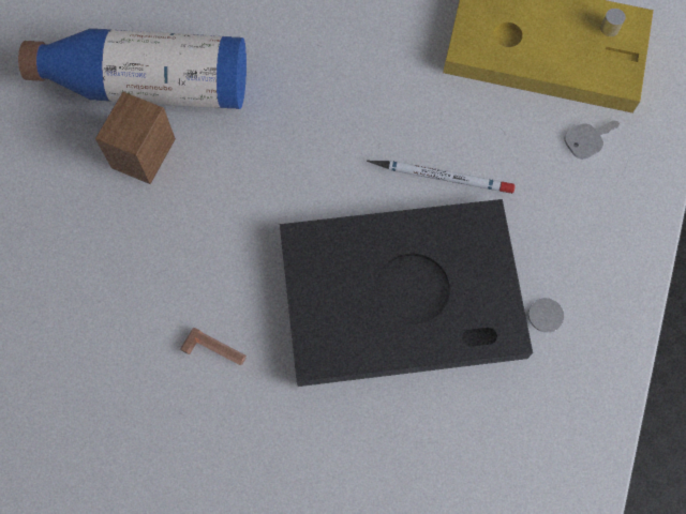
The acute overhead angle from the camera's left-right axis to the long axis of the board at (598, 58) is 13°.
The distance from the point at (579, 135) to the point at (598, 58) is 63mm.
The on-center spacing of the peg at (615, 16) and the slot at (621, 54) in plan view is 25mm.
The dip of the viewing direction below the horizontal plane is 71°.
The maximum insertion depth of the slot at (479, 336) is 12mm.
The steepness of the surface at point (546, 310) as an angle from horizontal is 0°.
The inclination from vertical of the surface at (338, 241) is 90°.
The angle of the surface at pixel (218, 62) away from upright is 74°.
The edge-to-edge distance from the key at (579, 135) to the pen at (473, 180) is 55mm.
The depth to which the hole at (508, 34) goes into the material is 8mm.
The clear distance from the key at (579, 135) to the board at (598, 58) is 11mm.
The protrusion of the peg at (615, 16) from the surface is 16mm.
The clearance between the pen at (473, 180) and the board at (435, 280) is 13mm.
